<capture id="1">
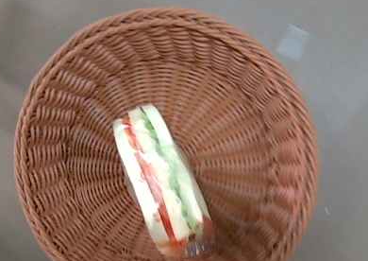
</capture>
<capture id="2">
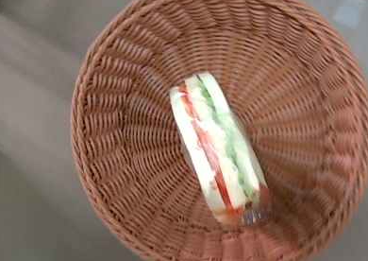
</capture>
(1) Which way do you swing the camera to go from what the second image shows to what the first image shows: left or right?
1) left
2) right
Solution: 2
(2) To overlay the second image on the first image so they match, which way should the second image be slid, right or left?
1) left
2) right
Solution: 1
